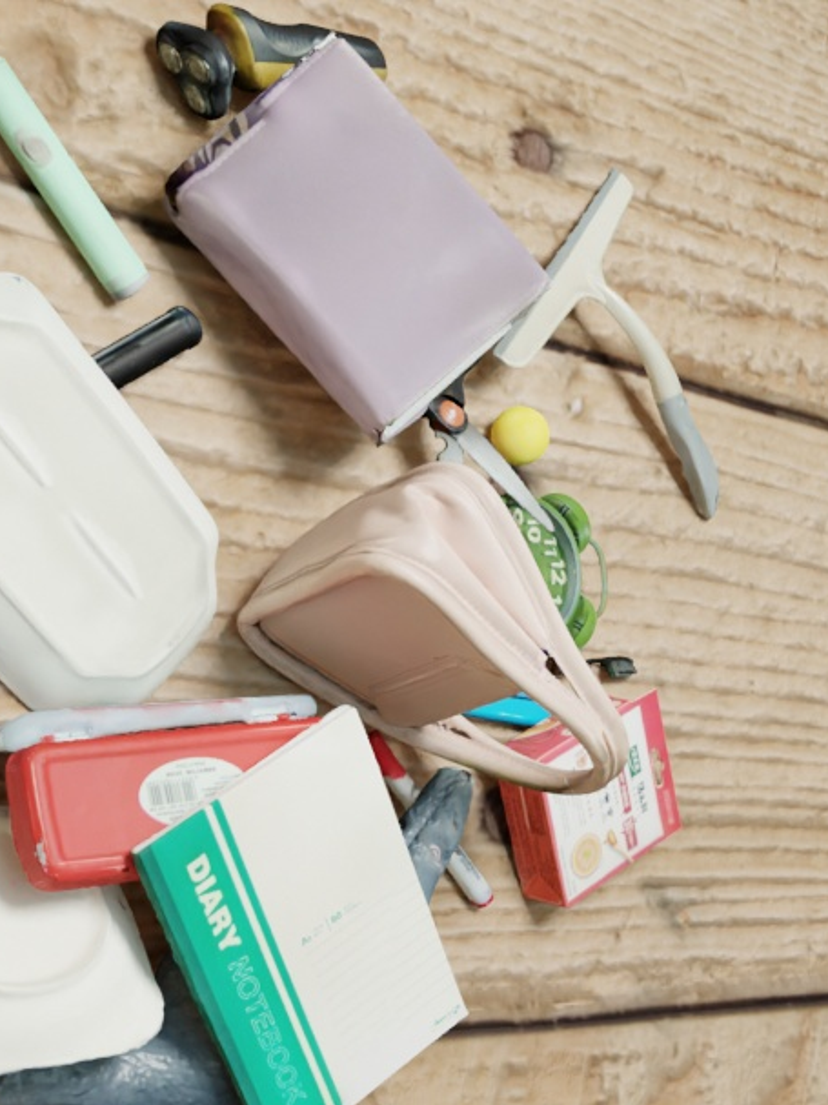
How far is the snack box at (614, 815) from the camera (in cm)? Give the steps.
Edge pixels: (536, 727), (574, 904)
Physical span ~ 12.4 cm
Apparent span = sqrt((574 - 536)**2 + (904 - 727)**2) = 181 px
Focal length ~ 1670 px
Distance = focal length * physical span / apparent span = 1670 * 12.4 / 181 = 114.4 cm
